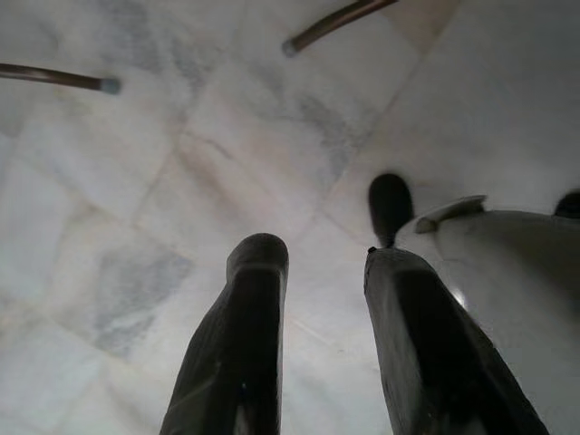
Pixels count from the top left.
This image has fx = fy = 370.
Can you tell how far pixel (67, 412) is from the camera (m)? 0.755 meters.
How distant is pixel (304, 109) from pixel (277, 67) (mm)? 83 millimeters.
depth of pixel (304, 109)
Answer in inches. 24.7 inches.
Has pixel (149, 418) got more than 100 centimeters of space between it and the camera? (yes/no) No.
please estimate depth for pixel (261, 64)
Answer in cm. 62.7 centimeters.
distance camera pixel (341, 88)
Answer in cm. 61.7 centimeters.
